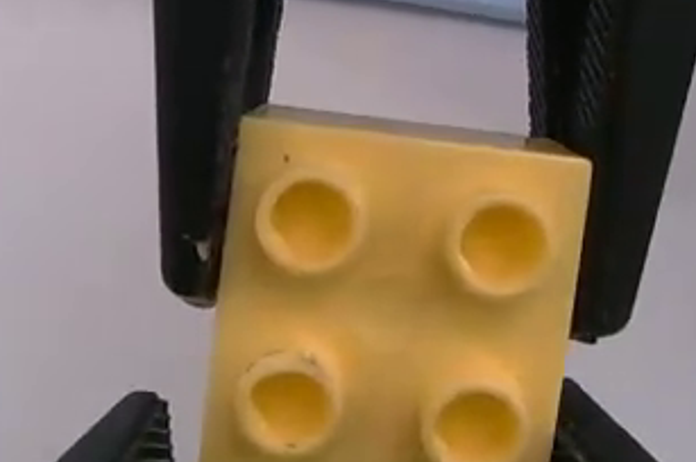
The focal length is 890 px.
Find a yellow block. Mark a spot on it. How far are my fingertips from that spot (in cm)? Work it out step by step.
Where the fingertips would meet: pixel (352, 431), depth ≈ 9.5 cm
Yellow block: pixel (397, 288), depth ≈ 7.8 cm
Ahead = object depth − fingertip depth = 7.8 − 9.5 = -1.7 cm
Right of the fingertips ≈ 0.4 cm
Down from the fingertips ≈ -1.9 cm
Distance = √(ahead² + right² + down²) = √((-1.7)² + 0.4² + (-1.9)²) = 2.6 cm
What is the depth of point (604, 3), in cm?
8.0
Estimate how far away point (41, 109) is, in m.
0.40
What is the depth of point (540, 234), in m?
0.08
